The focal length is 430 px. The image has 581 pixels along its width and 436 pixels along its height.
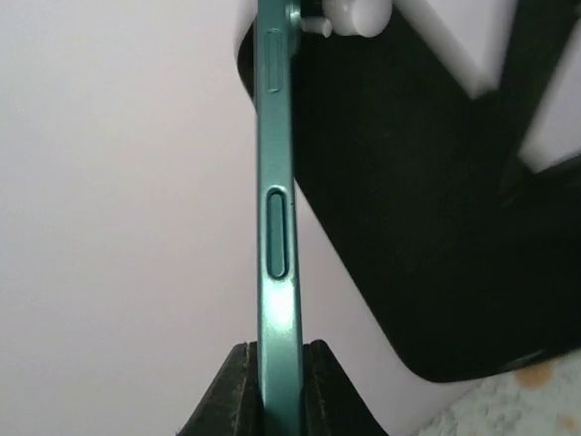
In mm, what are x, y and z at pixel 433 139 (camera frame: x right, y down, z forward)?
(40, -22, 122)

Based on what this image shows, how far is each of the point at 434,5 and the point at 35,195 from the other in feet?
1.392

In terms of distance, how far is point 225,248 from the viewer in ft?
1.443

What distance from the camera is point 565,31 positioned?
3.12 inches

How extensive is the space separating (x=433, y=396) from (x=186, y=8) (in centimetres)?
50.6

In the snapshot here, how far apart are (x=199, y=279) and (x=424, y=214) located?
34.7 centimetres

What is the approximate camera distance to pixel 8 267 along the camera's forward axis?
0.410m

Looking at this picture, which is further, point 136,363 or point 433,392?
point 433,392

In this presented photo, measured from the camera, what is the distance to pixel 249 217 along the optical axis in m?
0.435

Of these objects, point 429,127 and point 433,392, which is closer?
point 429,127

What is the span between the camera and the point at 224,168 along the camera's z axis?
0.421 metres

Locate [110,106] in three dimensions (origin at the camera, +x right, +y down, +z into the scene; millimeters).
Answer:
(-169, -104, 393)

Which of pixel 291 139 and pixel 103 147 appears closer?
pixel 291 139

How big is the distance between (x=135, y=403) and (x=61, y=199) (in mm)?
237

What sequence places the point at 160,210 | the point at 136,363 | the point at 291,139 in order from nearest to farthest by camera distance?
1. the point at 291,139
2. the point at 160,210
3. the point at 136,363

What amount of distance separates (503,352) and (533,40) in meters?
0.089

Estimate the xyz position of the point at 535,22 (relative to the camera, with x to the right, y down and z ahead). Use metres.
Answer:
(0.045, -0.036, 0.080)

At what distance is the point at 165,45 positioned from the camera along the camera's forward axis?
0.388 meters

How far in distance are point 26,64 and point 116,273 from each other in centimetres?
21.3

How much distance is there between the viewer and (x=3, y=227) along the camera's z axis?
1.316 ft

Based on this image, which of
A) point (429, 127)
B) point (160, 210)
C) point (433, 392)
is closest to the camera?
point (429, 127)

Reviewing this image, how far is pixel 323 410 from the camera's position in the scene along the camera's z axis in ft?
0.208

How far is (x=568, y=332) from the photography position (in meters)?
0.115
